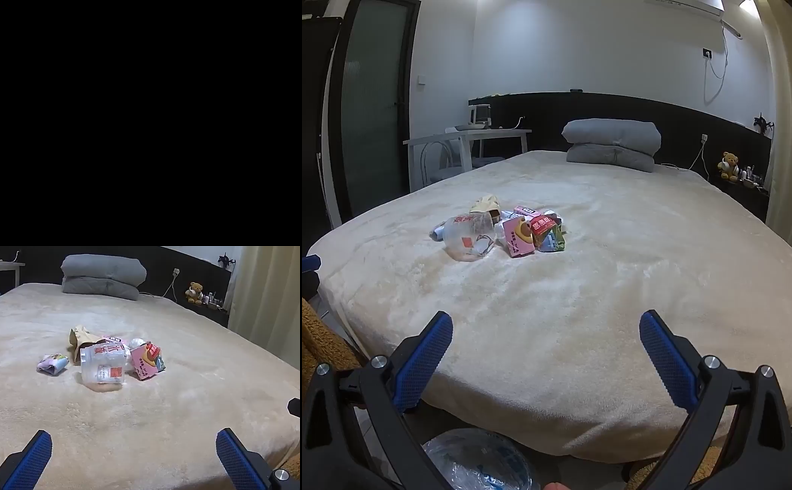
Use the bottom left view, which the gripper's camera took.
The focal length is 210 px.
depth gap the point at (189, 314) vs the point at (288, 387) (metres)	0.879
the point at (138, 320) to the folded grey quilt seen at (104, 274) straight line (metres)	0.857
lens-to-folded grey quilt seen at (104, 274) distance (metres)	1.465
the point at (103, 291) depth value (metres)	1.517
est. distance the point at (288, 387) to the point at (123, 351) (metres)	0.562
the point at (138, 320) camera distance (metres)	0.862
